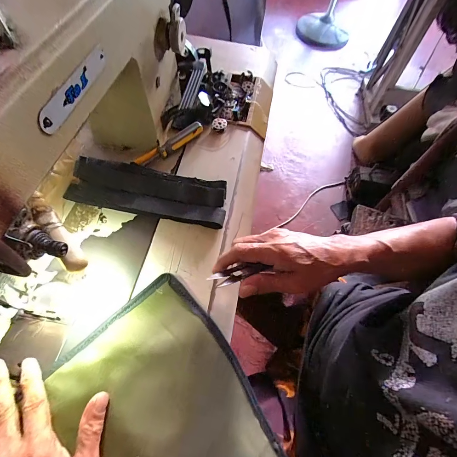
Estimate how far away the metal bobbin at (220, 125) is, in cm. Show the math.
Opposite edges: (211, 125), (227, 125)
Actual span ≈ 2.7 cm
Span in pixels = 227 − 211 = 16 px
Focal length ≈ 270 px
Distance = focal length × actual span ÷ span in pixels = 270 × 2.7 ÷ 16 = 45.6 cm
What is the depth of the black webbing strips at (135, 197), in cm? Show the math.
Opposite edges: (71, 182), (226, 211)
Actual span ≈ 22.4 cm
Span in pixels = √((226 − 71)² + (211 − 182)²) = 158 px
Distance = focal length × actual span ÷ span in pixels = 270 × 22.4 ÷ 158 = 38.3 cm
